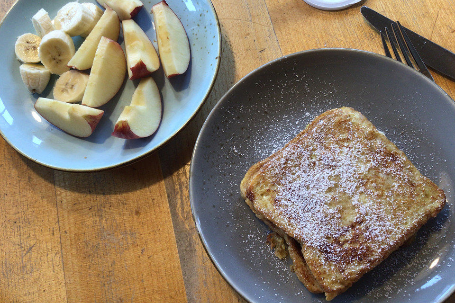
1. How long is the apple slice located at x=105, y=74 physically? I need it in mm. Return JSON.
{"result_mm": 61}
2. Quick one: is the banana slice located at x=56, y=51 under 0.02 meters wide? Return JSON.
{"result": false}
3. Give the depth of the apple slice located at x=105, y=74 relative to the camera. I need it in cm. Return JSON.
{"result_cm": 37.8}
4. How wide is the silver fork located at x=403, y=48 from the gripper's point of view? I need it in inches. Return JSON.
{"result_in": 0.9}
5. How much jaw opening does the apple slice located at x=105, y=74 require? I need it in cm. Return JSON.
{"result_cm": 3.0}
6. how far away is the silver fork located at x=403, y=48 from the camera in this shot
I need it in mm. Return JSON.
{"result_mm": 362}
